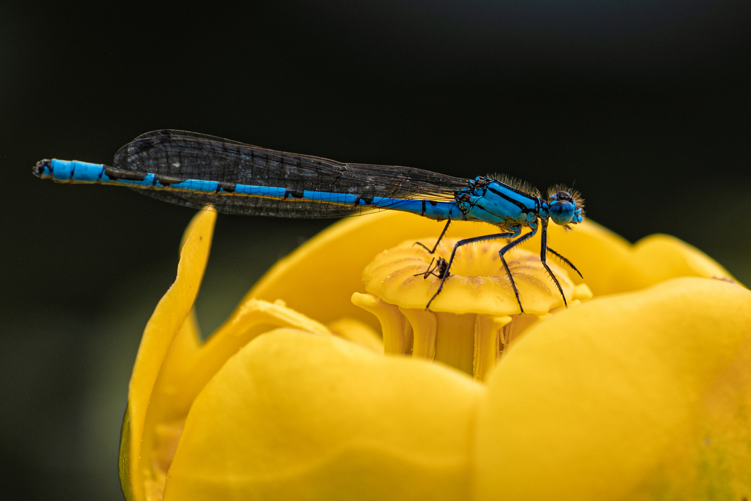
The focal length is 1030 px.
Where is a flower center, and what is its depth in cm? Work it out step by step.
Pixel: (460, 301)
Opposite edges: (354, 303), (588, 297)
Size in pixels = sqrt((588 - 354)**2 + (303 - 297)**2) = 234 px
True size ~ 1.4 cm
Depth = focal length * true size / size in pixels = 1030 * 1.4 / 234 = 6.2 cm
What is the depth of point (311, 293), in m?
0.070
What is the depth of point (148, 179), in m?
0.074
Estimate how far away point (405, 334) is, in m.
0.061
